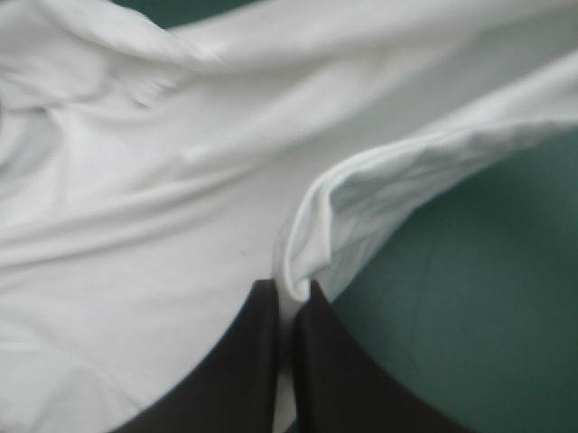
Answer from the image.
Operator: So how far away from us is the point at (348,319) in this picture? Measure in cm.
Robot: ~35.6 centimetres
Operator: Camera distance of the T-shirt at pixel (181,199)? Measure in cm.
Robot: ~38.0 centimetres
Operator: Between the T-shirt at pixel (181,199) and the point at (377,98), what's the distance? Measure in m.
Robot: ~0.186 metres
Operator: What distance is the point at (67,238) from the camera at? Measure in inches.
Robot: ~15.2 inches
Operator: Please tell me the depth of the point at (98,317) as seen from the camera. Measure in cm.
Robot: ~37.4 centimetres
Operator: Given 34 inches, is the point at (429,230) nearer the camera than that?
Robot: yes
